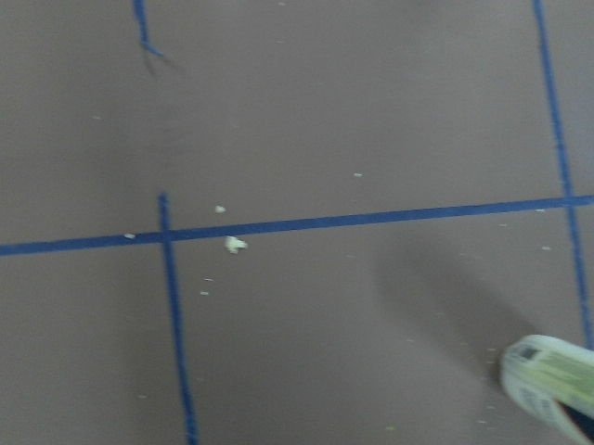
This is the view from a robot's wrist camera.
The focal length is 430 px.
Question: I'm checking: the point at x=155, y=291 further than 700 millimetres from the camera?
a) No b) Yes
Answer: a) No

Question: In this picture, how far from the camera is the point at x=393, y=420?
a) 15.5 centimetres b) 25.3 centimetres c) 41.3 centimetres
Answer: c) 41.3 centimetres

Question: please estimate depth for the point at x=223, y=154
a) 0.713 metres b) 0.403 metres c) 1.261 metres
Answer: b) 0.403 metres

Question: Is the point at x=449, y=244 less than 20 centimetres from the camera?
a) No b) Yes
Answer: a) No

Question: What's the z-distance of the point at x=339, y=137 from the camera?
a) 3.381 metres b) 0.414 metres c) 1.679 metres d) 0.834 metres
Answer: b) 0.414 metres

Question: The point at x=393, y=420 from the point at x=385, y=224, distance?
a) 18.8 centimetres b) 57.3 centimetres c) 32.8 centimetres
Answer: a) 18.8 centimetres

